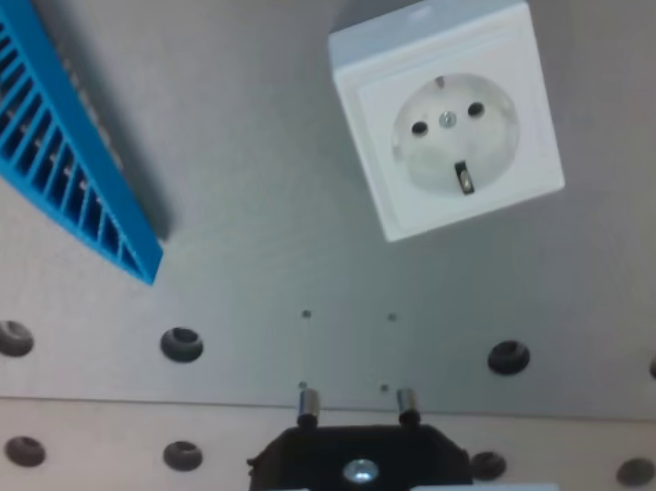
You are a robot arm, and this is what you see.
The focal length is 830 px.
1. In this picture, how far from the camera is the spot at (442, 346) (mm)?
About 354 millimetres from the camera.
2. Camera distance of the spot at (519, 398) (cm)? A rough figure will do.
The spot at (519, 398) sits about 37 centimetres away.
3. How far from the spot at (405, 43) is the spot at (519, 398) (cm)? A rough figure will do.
My estimate is 18 centimetres.
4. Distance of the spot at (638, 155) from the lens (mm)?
I'd say 317 millimetres.
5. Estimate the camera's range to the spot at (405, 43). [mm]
About 257 millimetres.
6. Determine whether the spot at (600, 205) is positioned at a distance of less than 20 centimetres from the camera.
No.
